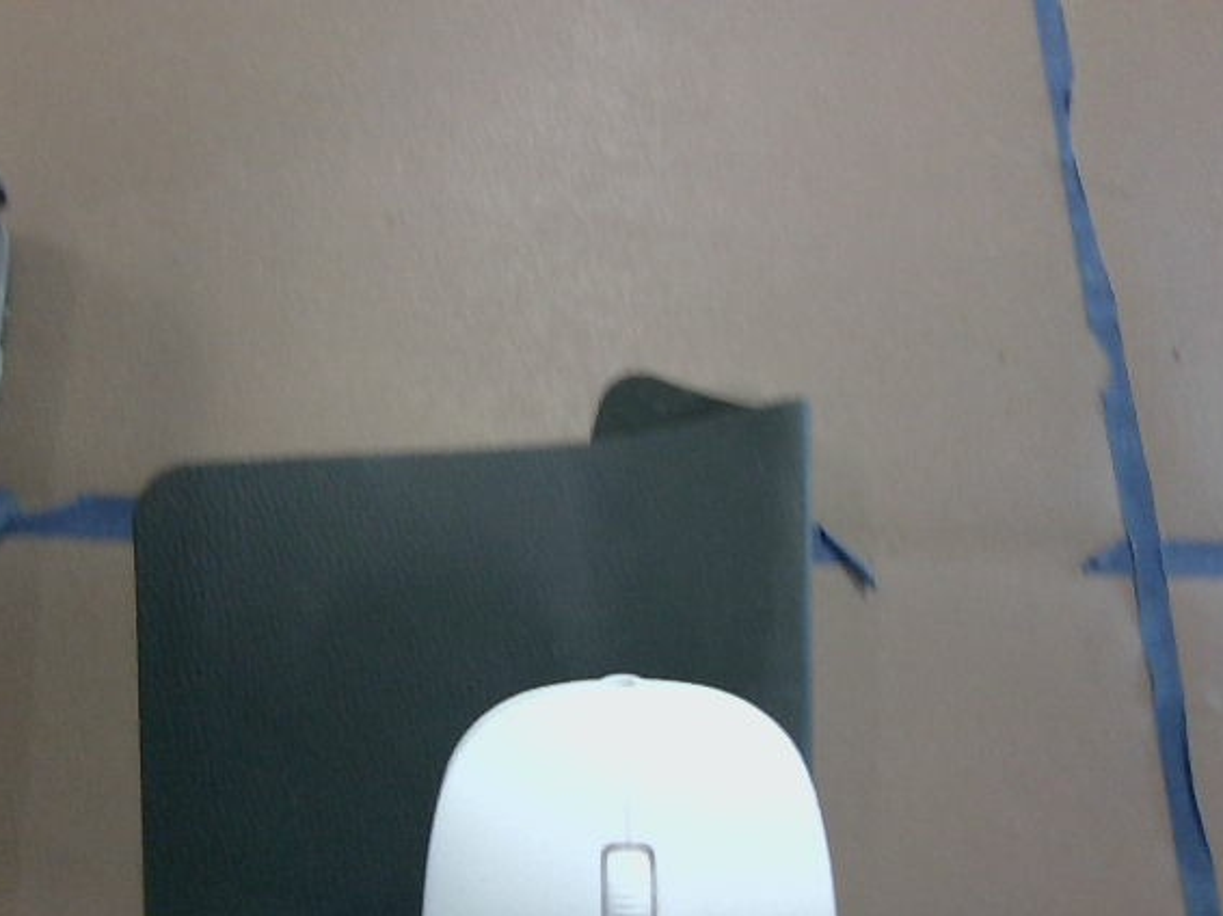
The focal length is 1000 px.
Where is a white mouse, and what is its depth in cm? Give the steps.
Position in the image: (627, 884)
Edges: (428, 856), (828, 856)
Size in the image = 828 - 428 = 400 px
True size: about 5.2 cm
Depth = focal length * true size / size in the image = 1000 * 5.2 / 400 = 13.0 cm
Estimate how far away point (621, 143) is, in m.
0.26
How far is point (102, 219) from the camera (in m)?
0.23
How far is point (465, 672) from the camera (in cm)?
21.3
